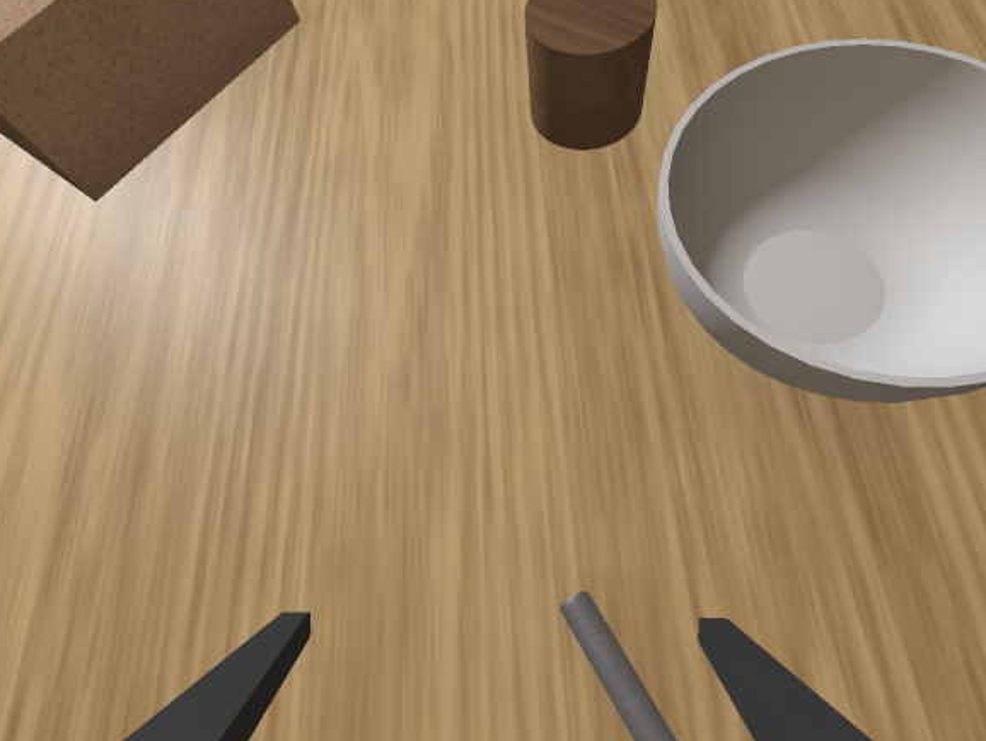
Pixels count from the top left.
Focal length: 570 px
Q: what in-plane offset gets the end effector aligned with the bowl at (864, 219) in the wrist cam view
(in cm)
A: Right 15.3 cm and up 12.6 cm.
Q: The drill bit — how much sideways and how much up or down to line up, in cm?
A: Right 4.1 cm and down 3.5 cm.
Q: Find the gripper-frame vertical offset from the pointing axis to the box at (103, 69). (in cm)
A: Up 20.2 cm.
